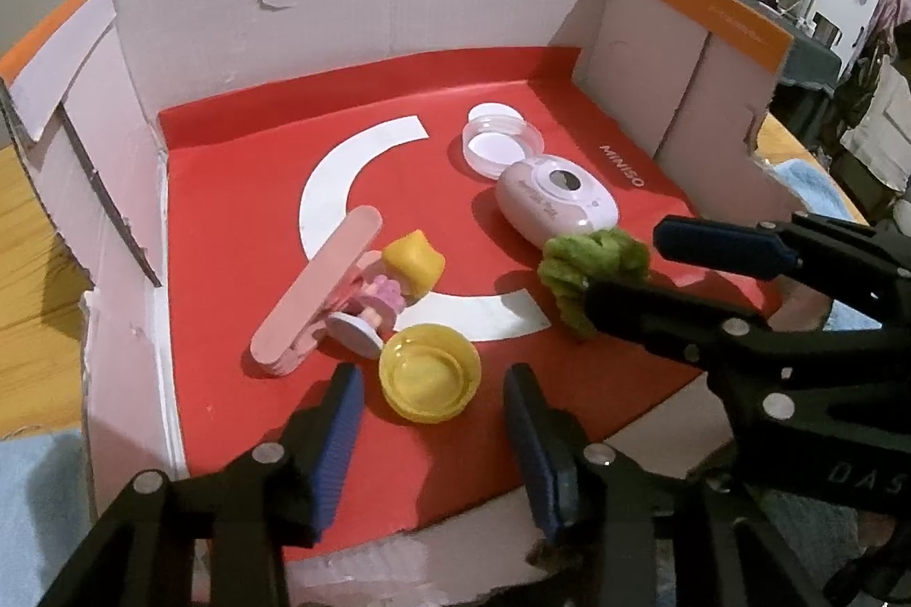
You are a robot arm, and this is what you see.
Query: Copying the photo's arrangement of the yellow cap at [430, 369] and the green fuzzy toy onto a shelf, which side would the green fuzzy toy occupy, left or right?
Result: right
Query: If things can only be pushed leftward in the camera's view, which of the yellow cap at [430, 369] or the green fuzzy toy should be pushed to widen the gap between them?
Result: the yellow cap
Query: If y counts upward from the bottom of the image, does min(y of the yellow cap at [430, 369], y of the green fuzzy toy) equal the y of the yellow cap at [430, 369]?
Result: yes
